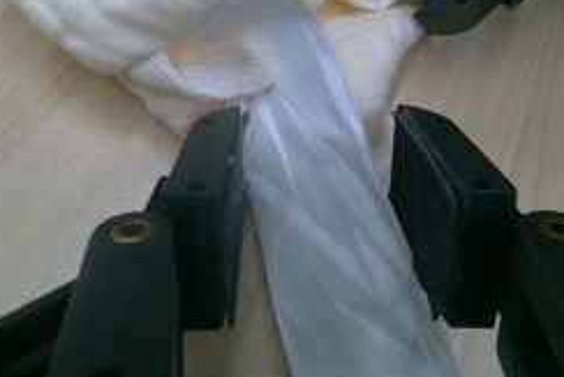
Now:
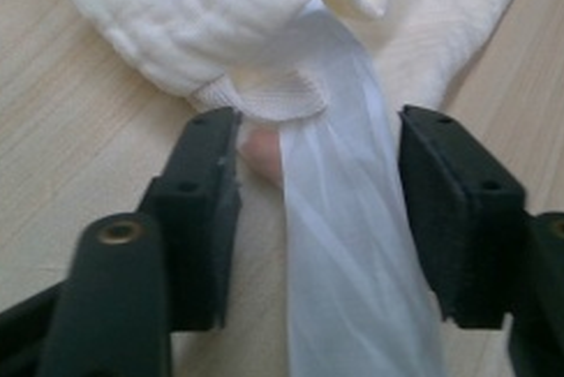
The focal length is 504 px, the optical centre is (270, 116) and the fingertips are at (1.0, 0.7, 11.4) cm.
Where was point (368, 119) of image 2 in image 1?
[328, 92]
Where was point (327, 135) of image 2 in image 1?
[282, 112]
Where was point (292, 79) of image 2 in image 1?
[237, 53]
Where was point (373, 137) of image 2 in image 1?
[336, 111]
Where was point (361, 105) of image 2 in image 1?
[318, 77]
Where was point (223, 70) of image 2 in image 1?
[158, 44]
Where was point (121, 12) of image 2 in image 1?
out of view
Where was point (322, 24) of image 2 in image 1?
out of view
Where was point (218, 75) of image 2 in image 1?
[153, 49]
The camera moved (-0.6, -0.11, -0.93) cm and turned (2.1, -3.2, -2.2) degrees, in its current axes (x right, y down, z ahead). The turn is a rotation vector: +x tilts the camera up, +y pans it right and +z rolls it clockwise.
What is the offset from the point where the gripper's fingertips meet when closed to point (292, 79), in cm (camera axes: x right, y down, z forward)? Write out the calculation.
Same point in image 1: (237, 53)
Lens distortion: small
With the camera's turn undone = (237, 53) rotated by (-2.1, 3.2, 2.2) degrees = (267, 71)
Shift in x = 267 - 292 = -25 px
Pixels from centre = 267 - 270 = -3 px
Depth = (focal length · move right - pixels from centre · move ahead) / shift = (504 · (-0.6) - (-3) · (-0.93)) / (-25) = (-302.4 - 2.79) / (-25) = -305.19 / (-25) = 12.2 cm
Right of the camera = (x - centre x) · depth / focal length = (292 - 270) · 12.2 / 504 = 0.5 cm
Down from the camera = (y - centre y) · depth / focal length = (79 - 116) · 12.2 / 504 = -0.9 cm
From the fingertips = (right, down, depth) - fingertips = (0.5, -0.9, 12.2) - (1.0, 0.7, 11.4) = (-0.5, -1.6, 0.8) cm
If I closed now, would that point be between the fingertips? maybe
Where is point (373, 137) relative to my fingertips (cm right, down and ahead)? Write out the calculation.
Same point in image 1: (336, 111)
Lens distortion: small
With the camera's turn undone = (336, 111) rotated by (-2.1, 3.2, 2.2) degrees = (365, 133)
Shift in x = 365 - 373 = -8 px, too small to triangulate
Estimated depth ≈ 10.5 cm
Right of the camera = (x - centre x) · depth / focal length = (373 - 270) · 10.5 / 504 = 2.1 cm
Down from the camera = (y - centre y) · depth / focal length = (137 - 116) · 10.5 / 504 = 0.4 cm
From the fingertips = (right, down, depth) - fingertips = (2.1, 0.4, 10.5) - (1.0, 0.7, 11.4) = (1.1, -0.3, -0.9) cm
If I closed now, would that point be between the fingertips? yes
